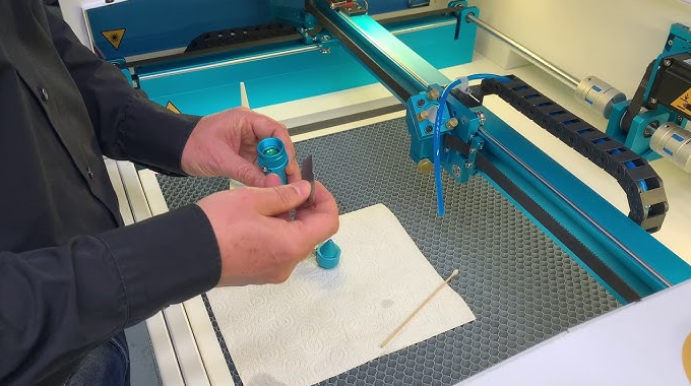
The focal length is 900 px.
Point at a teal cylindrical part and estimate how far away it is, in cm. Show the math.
Location: (272, 157)
Edge pixels: (264, 138), (284, 183)
Size in pixels = √((284 - 264)² + (183 - 138)²) = 49 px
Actual size ≈ 5.7 cm
Distance = focal length × actual size / size in pixels = 900 × 5.7 / 49 = 104.7 cm
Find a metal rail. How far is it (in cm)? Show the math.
Location: (527, 53)
Edge pixels: (467, 15), (577, 85)
Size in pixels = √((577 - 467)² + (85 - 15)²) = 130 px
Actual size ≈ 23.1 cm
Distance = focal length × actual size / size in pixels = 900 × 23.1 / 130 = 159.9 cm
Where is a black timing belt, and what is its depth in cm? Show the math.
Location: (548, 220)
Edge pixels: (446, 135), (637, 300)
Size in pixels = √((637 - 446)² + (300 - 135)²) = 252 px
Actual size ≈ 31.6 cm
Distance = focal length × actual size / size in pixels = 900 × 31.6 / 252 = 112.9 cm
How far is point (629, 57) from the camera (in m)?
1.540
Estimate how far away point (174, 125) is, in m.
1.131
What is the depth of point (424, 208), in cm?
151.0
